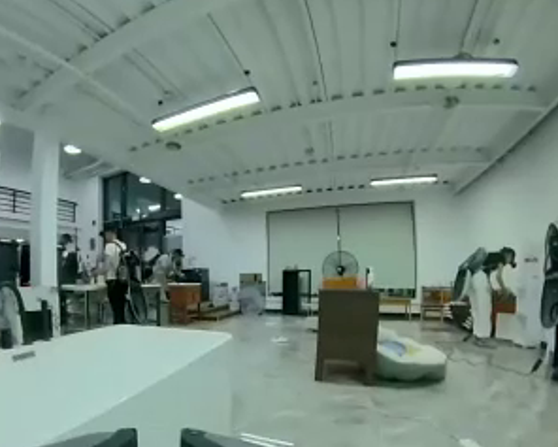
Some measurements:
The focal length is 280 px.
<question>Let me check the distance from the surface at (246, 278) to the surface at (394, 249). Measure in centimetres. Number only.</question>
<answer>303.2</answer>
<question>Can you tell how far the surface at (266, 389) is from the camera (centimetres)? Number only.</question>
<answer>202.7</answer>
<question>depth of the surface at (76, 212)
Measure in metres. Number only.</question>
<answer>4.897</answer>
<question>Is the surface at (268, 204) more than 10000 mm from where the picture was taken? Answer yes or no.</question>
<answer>No.</answer>
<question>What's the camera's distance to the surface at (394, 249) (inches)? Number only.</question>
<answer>236.8</answer>
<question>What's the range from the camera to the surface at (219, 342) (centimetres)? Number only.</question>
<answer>114.3</answer>
